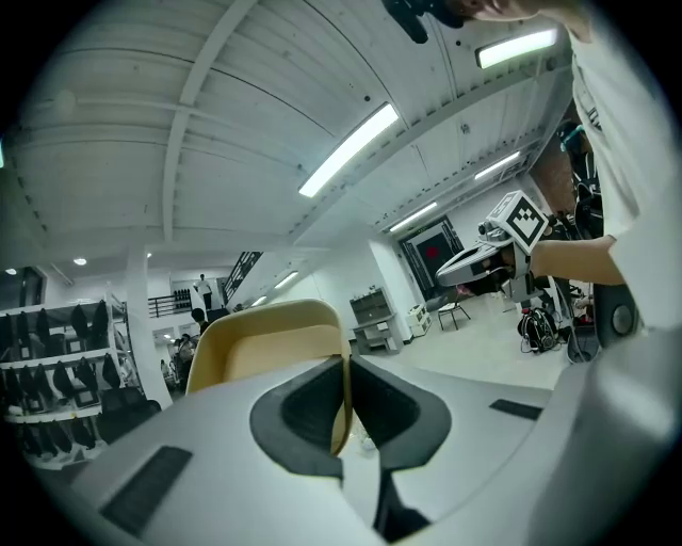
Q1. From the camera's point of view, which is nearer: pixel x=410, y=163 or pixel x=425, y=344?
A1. Pixel x=410, y=163 is the nearer one.

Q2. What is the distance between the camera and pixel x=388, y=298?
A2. Roughly 348 cm from the viewpoint.

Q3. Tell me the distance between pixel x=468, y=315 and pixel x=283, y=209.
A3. About 429 cm.

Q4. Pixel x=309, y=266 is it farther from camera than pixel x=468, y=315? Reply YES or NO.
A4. YES

